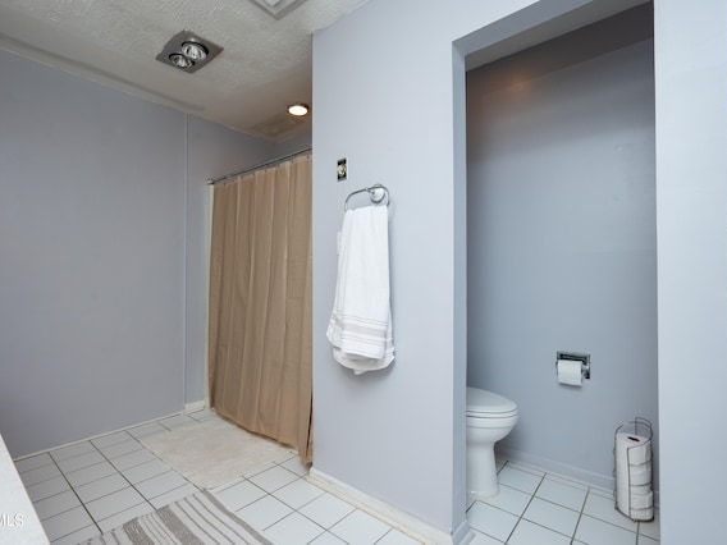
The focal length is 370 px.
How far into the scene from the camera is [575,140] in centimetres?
188

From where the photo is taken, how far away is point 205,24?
1.77m

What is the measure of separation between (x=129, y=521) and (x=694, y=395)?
6.75 ft

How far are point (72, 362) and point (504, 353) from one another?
2595mm

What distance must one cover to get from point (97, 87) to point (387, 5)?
196 cm

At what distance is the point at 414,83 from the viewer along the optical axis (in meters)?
1.48

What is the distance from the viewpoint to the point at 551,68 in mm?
1962

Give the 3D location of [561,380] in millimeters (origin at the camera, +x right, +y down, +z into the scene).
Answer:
(1026, 561, 1904)

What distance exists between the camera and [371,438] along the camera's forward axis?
1636 mm

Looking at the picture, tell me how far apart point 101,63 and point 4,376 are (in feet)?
6.03

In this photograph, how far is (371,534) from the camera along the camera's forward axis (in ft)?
4.90

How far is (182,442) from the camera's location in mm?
2311

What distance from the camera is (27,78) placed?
212cm

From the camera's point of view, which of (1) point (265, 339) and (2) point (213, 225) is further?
(2) point (213, 225)

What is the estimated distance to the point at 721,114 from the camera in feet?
2.88

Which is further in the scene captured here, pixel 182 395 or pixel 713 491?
pixel 182 395

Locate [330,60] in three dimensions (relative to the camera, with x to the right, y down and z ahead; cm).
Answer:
(-16, -103, 180)

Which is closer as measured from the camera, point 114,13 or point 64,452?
point 114,13

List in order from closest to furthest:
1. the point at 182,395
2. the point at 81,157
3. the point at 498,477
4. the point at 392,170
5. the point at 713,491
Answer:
the point at 713,491 → the point at 392,170 → the point at 498,477 → the point at 81,157 → the point at 182,395

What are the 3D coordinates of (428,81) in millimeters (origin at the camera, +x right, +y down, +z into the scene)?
(253, -748, 1441)

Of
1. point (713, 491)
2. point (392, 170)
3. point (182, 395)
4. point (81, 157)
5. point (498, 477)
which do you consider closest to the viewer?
point (713, 491)

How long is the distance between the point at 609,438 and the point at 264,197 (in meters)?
2.36

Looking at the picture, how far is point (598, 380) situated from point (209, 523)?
1.90 m
